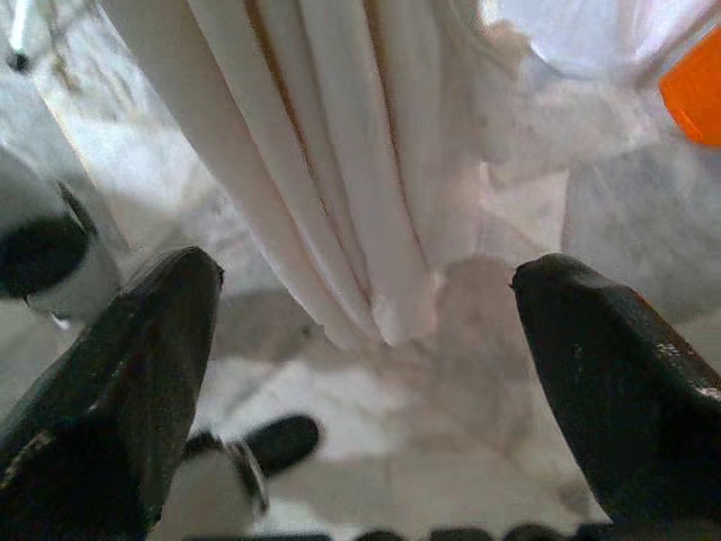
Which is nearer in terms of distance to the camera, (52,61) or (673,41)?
(673,41)

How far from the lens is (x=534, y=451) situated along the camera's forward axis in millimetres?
654

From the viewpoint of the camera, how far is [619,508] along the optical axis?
0.225ft

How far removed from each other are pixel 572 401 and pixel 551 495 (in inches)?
26.52

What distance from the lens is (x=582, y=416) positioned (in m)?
0.076

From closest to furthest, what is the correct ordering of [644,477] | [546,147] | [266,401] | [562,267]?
1. [644,477]
2. [562,267]
3. [266,401]
4. [546,147]

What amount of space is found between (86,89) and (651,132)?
1065 mm

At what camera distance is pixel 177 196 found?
784mm

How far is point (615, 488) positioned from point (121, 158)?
35.47 inches

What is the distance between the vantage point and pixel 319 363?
693mm

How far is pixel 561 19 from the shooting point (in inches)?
31.27

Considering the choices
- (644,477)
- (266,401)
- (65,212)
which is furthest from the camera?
(266,401)

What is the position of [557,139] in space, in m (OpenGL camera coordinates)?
(0.360, 0.230, -0.826)

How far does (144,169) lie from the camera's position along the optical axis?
2.627 feet

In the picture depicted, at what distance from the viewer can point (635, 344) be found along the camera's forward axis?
0.212 feet

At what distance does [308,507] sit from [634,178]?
0.764 m

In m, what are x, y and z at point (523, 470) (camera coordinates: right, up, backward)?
(0.234, -0.293, -0.647)

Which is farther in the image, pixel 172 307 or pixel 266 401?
pixel 266 401

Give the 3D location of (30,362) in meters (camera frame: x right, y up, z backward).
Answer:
(-0.502, -0.148, -0.694)

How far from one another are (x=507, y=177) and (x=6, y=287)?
2.347 ft

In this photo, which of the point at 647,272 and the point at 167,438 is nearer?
the point at 167,438

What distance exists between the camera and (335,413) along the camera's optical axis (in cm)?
67.2

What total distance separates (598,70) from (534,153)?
0.220m
